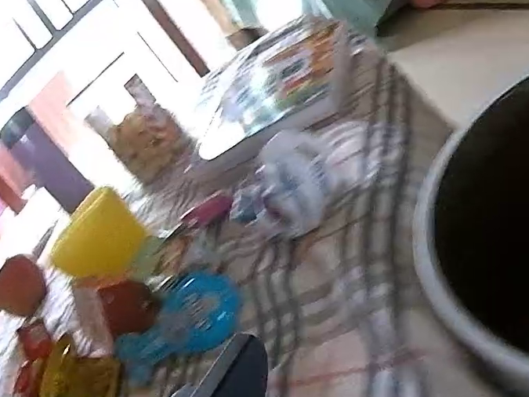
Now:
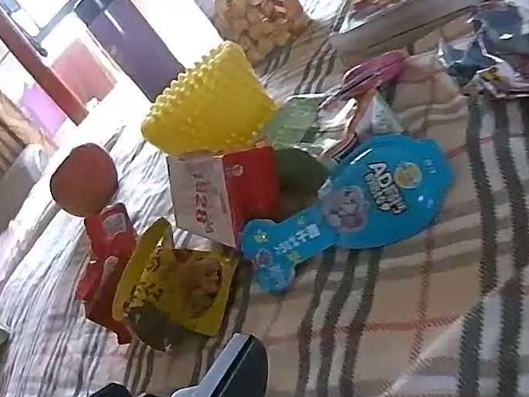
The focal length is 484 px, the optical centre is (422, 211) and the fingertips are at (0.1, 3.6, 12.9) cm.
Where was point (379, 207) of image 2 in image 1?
[195, 325]
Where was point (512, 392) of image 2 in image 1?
out of view
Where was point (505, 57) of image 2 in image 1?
[266, 211]
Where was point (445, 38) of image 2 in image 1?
[244, 183]
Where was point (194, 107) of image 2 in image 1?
[84, 242]
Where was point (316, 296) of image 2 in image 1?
[163, 388]
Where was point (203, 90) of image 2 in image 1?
[89, 228]
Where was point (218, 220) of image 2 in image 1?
[103, 334]
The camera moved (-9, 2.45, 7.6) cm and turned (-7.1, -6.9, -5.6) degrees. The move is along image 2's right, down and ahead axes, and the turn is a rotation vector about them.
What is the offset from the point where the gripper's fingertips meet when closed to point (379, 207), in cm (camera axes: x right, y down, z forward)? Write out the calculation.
Same point in image 1: (195, 325)
Lens distortion: too large to triangulate
Estimated depth ≈ 20.6 cm
Right of the camera = (x - centre x) · depth / focal length = (379 - 422) · 20.6 / 484 = -1.8 cm
Down from the camera = (y - centre y) · depth / focal length = (207 - 211) · 20.6 / 484 = -0.2 cm
Offset = (right, down, depth) - fingertips = (-1.8, -0.2, 20.6) - (0.1, 3.6, 12.9) = (-1.9, -3.8, 7.7) cm
If I closed now, would that point be between the fingertips? no
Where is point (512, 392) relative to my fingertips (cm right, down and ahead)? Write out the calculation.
Same point in image 1: out of view, so can't triangulate
Estimated depth ≈ 14.1 cm
Right of the camera ≈ 2.8 cm
Down from the camera ≈ 5.6 cm
Offset = (right, down, depth) - fingertips = (2.8, 5.6, 14.1) - (0.1, 3.6, 12.9) = (2.7, 2.0, 1.2) cm
If I closed now, would that point be between the fingertips? no
